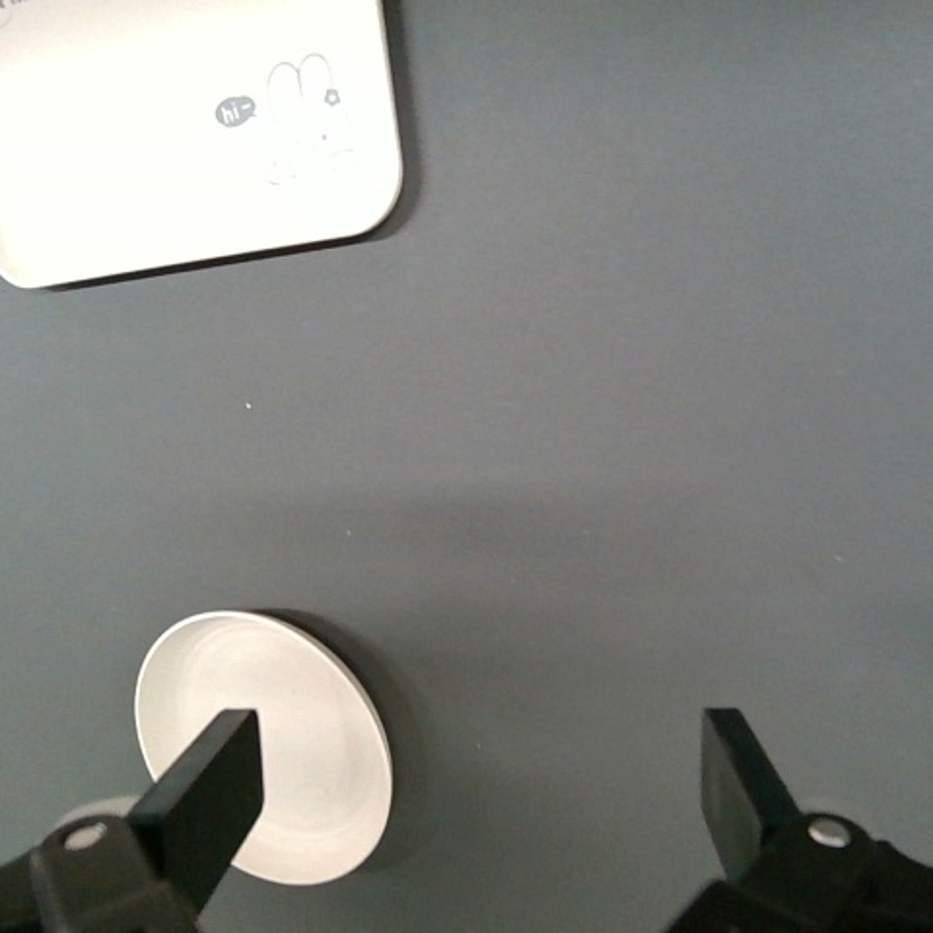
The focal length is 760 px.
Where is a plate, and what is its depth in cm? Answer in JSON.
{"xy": [220, 661], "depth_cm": 51.3}
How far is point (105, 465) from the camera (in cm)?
51.7
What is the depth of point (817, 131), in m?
0.345
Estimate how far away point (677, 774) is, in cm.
43.6
